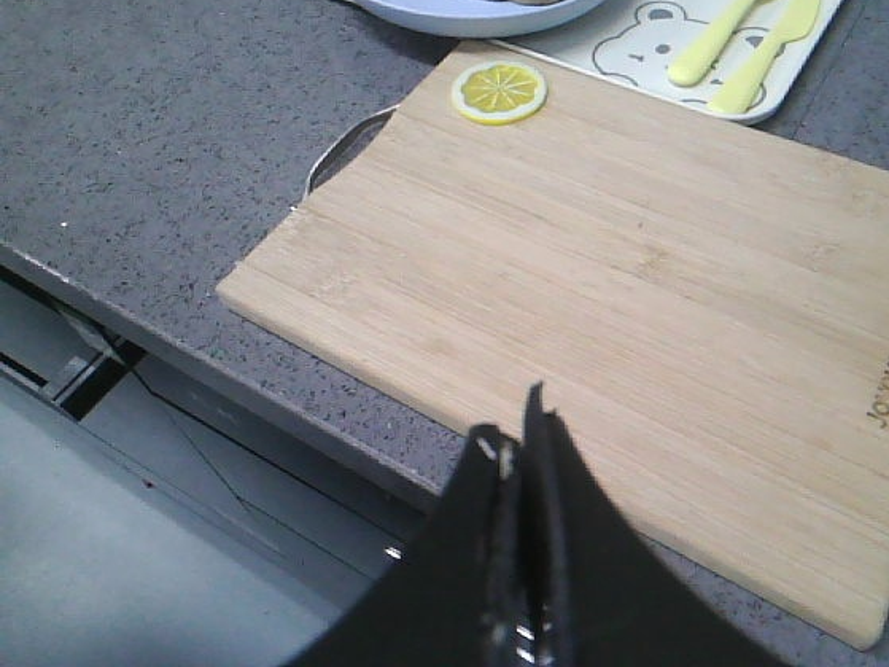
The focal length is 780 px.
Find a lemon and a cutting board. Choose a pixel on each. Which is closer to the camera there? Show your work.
Lemon: at (493, 93), depth: about 47.4 cm
Cutting board: at (737, 304), depth: about 37.3 cm
Compare the depths: 37.3 < 47.4
Closer to the camera: cutting board
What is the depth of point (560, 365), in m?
0.36
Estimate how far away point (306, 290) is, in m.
0.39
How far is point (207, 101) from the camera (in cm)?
51.4
